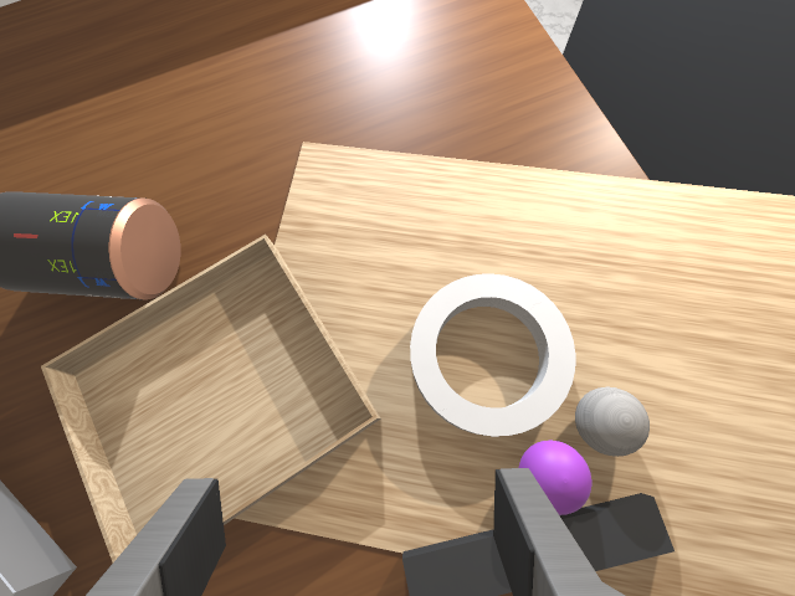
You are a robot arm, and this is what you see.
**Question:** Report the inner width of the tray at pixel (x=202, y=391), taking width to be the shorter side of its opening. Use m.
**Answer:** Approx. 0.155 metres

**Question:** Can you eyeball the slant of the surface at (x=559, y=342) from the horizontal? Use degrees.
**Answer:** Approx. 0°

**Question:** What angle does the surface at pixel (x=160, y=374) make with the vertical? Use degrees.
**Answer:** Approx. 90°

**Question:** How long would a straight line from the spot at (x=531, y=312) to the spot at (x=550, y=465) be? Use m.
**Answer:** Approx. 0.099 metres

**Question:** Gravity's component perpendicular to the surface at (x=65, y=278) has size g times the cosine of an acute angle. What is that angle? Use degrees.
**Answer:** Approx. 61°

